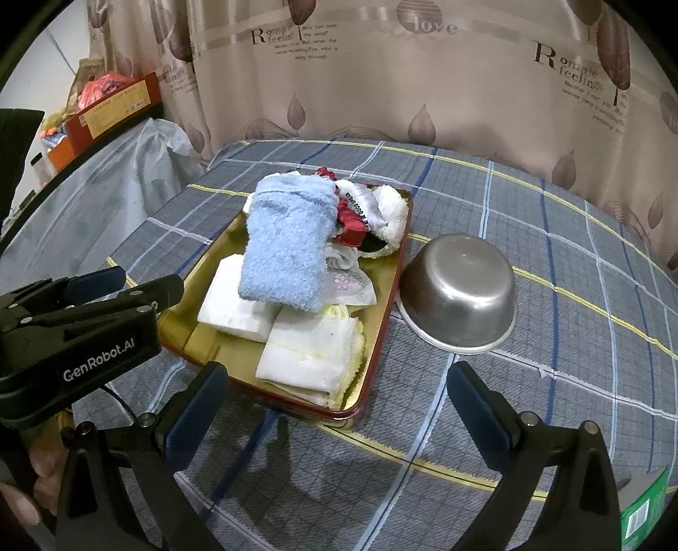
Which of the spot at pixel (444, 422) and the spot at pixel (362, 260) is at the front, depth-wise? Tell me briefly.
The spot at pixel (444, 422).
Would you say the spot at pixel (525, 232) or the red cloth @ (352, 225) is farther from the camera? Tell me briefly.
The spot at pixel (525, 232) is further away.
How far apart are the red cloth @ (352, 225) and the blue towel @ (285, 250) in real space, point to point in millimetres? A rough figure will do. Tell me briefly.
Approximately 56 mm.
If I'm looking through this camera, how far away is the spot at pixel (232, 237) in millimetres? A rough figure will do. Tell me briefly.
About 257 mm.
